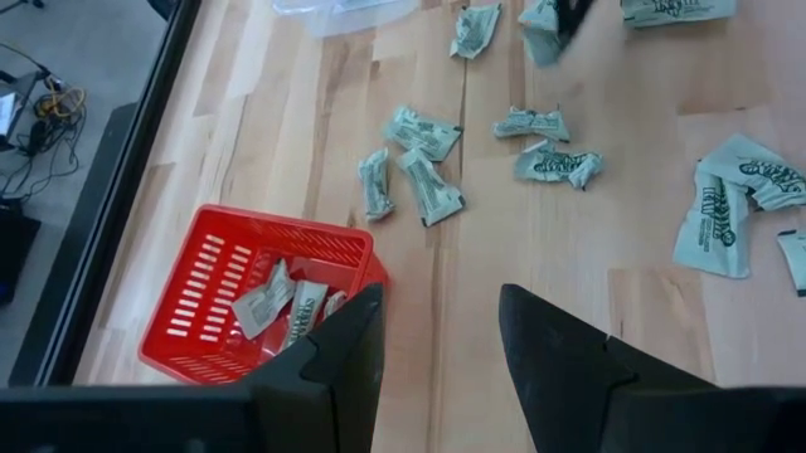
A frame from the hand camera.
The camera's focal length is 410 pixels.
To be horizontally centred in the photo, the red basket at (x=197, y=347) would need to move right.
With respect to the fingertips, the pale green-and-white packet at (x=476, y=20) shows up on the right side of the frame.
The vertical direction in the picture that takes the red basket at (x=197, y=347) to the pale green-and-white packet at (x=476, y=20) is up.
